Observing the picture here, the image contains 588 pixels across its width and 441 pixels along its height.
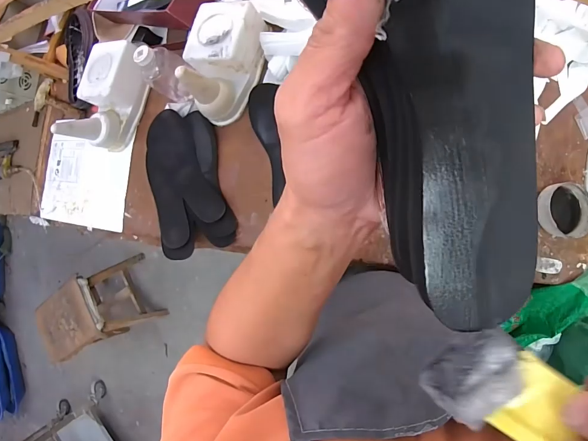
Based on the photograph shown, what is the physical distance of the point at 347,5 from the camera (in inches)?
4.08

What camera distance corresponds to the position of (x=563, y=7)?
1.496ft

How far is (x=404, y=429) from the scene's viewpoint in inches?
7.66

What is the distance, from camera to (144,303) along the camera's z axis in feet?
4.73

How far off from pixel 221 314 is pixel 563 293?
0.58m

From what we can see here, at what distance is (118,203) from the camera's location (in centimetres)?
72.2

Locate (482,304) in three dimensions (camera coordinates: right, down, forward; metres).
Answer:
(0.073, 0.033, 0.131)

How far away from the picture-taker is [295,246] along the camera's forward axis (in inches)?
7.76

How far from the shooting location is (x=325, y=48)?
11.5cm

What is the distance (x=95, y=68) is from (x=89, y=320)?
0.78 meters

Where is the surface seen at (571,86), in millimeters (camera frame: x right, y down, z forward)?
(482, -267, 511)

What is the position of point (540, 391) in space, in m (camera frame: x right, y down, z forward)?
(0.095, 0.066, 0.111)

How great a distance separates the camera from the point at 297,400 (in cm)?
23.5

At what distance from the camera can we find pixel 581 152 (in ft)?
1.68
